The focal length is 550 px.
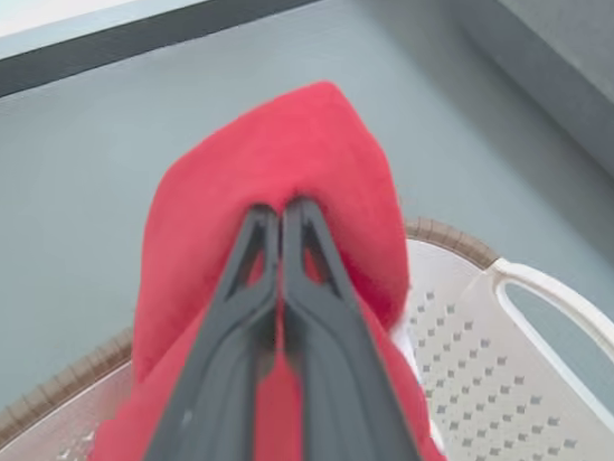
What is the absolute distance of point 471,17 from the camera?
0.506 metres

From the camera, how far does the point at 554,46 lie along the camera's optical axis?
1.427ft

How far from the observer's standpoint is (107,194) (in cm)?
41.6

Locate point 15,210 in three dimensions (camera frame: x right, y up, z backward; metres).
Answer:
(-0.217, 0.014, -0.394)

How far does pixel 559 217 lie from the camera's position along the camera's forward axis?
18.91 inches

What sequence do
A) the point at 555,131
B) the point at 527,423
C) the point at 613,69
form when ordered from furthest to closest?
the point at 555,131
the point at 613,69
the point at 527,423

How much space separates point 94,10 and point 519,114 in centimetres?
39.7

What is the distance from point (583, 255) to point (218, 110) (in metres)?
0.332

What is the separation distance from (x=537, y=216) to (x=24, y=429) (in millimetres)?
419

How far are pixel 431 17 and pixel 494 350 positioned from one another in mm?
409

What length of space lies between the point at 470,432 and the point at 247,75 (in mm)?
350

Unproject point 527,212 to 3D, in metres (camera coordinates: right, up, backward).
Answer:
(0.188, 0.016, -0.478)

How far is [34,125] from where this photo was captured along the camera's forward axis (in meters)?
0.434

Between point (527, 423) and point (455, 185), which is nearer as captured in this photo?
point (527, 423)

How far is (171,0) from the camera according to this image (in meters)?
0.466

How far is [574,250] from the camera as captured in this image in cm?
46.6

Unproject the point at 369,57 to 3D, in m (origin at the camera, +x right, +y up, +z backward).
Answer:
(0.063, 0.173, -0.544)

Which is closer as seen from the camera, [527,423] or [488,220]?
[527,423]

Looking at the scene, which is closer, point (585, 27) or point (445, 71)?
point (585, 27)

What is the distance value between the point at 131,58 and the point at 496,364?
0.397m

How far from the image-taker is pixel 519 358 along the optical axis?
291 mm

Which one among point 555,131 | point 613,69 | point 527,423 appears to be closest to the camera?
point 527,423

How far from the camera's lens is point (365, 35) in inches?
22.00
